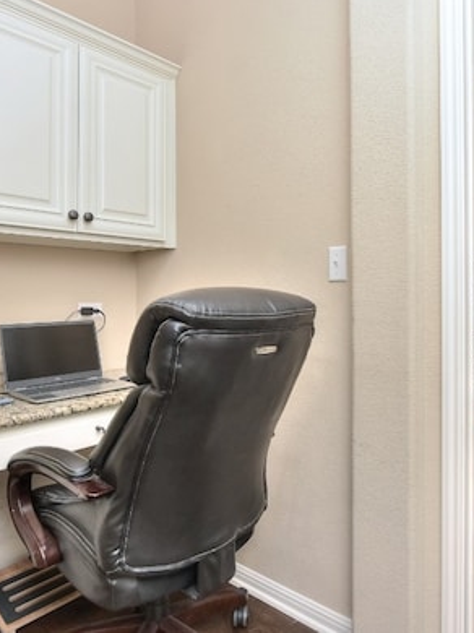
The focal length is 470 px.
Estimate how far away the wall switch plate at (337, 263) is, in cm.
161.2
